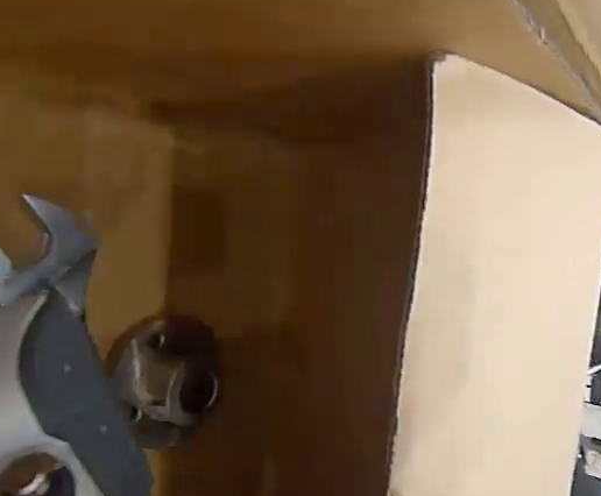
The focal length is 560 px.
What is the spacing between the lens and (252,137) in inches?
8.93

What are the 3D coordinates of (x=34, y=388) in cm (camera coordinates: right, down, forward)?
(-4.1, 2.2, 8.8)

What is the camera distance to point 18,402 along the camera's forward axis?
85mm

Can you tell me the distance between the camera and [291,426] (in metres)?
0.24

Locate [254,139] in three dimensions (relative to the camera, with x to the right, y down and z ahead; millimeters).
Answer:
(-18, -42, 228)

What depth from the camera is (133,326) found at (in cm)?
20.9

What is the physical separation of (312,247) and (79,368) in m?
0.14

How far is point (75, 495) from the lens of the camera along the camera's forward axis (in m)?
0.08

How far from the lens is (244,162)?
9.02 inches

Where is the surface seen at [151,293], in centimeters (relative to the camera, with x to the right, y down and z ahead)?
(-5.5, 1.7, 21.3)

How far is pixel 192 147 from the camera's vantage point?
0.22 meters

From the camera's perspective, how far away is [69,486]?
0.251ft

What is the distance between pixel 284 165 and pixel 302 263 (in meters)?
0.04

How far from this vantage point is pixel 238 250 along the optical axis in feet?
0.76
